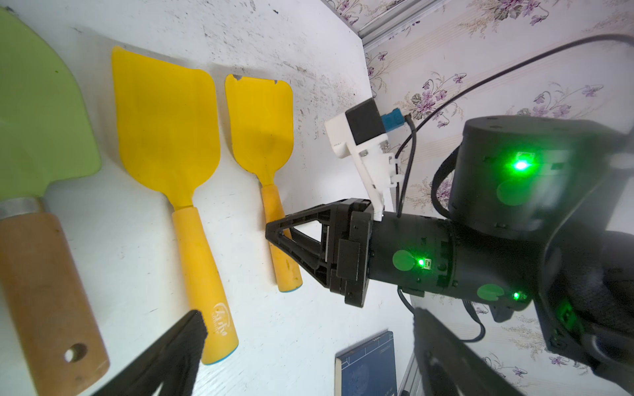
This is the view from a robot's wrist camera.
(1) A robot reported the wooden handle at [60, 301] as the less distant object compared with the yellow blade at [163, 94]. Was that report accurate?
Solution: yes
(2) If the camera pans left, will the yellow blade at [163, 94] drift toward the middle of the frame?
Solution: yes
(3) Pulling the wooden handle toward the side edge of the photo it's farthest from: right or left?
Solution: right
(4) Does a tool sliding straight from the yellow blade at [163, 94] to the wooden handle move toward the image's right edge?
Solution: no
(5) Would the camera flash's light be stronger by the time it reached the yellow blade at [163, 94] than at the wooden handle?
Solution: no
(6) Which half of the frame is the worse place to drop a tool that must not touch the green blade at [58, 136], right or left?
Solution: left
